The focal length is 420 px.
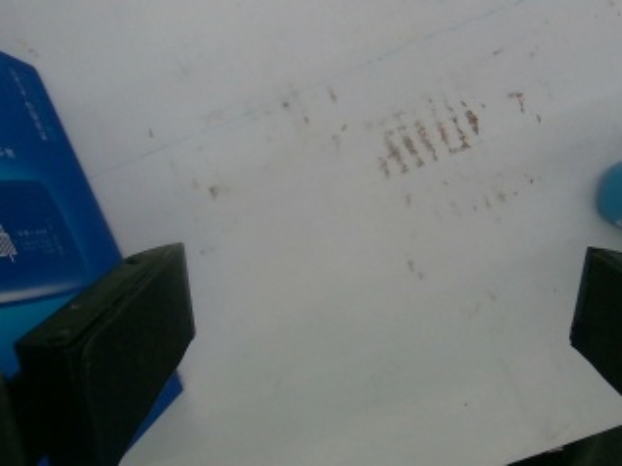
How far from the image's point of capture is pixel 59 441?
6.3 centimetres

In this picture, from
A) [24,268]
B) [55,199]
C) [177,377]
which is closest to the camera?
[24,268]

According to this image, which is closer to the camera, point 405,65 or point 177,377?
point 405,65

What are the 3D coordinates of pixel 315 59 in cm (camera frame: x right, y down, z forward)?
(0.4, -11.6, 28.1)

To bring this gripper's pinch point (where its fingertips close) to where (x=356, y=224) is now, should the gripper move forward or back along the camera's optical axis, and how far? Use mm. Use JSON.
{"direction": "forward", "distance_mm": 175}

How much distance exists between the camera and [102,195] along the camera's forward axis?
30.1 cm

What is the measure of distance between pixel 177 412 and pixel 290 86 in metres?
0.244

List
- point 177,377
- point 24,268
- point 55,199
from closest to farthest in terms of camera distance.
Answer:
point 24,268
point 55,199
point 177,377

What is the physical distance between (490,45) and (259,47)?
0.153 metres

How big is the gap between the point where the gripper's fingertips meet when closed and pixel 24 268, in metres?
0.189

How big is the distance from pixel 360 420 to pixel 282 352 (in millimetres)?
75

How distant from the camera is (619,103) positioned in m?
0.265

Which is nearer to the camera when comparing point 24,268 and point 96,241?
point 24,268

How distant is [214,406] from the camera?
1.009 ft

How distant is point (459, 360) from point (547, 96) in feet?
0.621

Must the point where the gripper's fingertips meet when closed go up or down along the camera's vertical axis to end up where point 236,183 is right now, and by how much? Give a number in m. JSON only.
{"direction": "up", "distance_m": 0.041}

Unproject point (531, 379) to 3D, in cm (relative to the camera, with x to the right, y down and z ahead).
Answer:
(15.6, 10.4, 28.7)

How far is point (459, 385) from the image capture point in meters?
0.291

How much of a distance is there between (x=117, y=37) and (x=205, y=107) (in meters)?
0.075

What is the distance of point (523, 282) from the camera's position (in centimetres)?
28.1

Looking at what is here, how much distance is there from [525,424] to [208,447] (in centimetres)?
22.9

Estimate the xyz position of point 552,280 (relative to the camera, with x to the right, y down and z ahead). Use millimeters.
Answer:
(167, 33, 279)

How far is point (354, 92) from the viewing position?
28.0 cm

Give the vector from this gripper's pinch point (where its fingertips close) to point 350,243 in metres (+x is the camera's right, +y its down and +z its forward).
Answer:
(0.011, 0.000, 0.176)

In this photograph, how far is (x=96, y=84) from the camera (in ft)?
0.968

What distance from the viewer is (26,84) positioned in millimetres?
278
